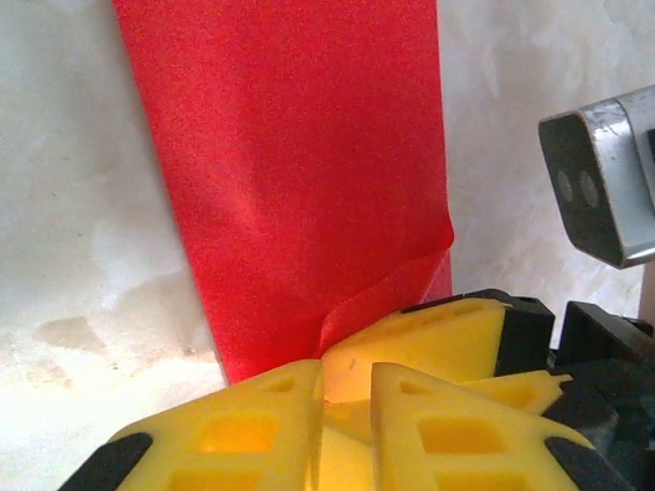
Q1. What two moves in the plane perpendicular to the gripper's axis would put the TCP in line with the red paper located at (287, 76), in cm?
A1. The sideways and vertical offset from the gripper's axis to the red paper located at (287, 76) is 1.6 centimetres left and 4.7 centimetres up.

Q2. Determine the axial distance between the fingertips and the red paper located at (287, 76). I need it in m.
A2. The red paper located at (287, 76) is 0.059 metres ahead.

